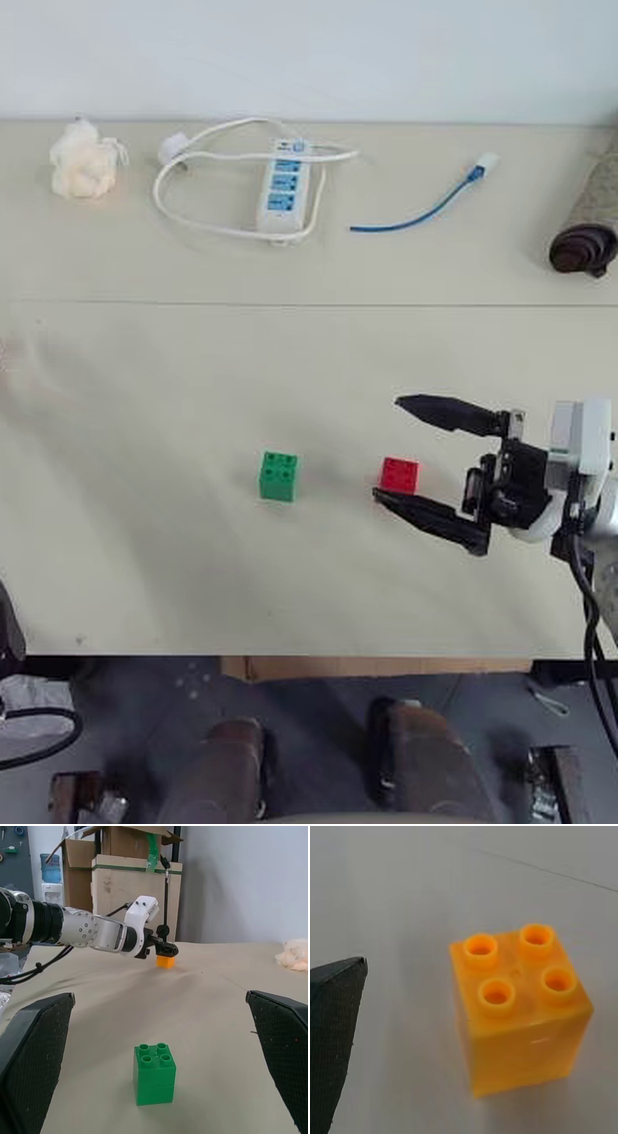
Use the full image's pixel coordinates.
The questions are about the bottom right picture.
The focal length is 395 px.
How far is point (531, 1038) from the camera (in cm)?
10.6
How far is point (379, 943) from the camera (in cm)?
17.1
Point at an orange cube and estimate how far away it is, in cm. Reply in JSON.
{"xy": [521, 1006], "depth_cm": 10.6}
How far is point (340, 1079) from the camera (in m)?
0.080
